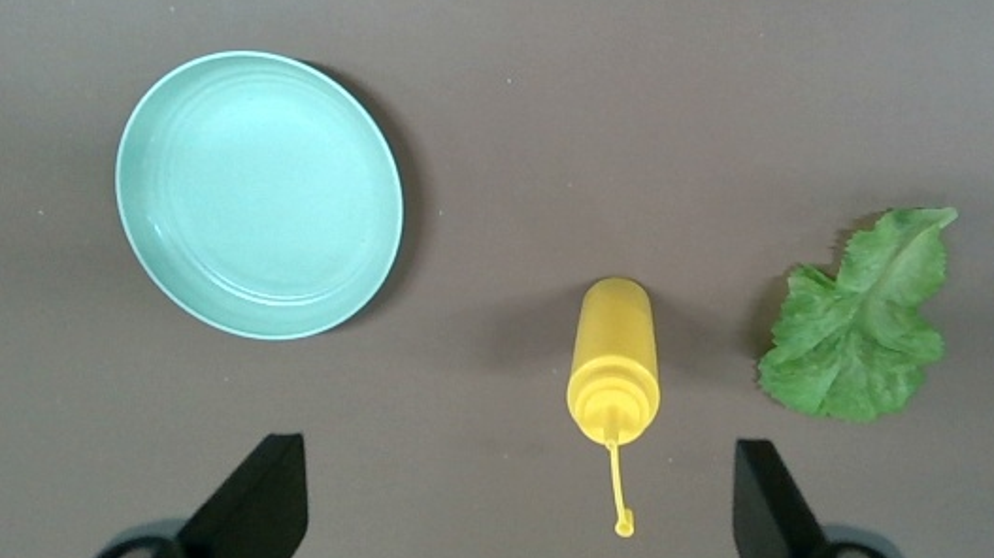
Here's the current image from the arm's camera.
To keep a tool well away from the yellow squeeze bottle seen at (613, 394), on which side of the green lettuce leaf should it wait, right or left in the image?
right
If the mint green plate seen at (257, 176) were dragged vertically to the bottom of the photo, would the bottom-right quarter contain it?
no
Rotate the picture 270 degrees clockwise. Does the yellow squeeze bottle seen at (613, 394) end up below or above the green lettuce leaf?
below
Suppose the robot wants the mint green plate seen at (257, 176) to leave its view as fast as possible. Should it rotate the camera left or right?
right
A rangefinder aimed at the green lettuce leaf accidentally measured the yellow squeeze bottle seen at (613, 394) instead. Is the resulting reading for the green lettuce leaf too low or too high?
too low
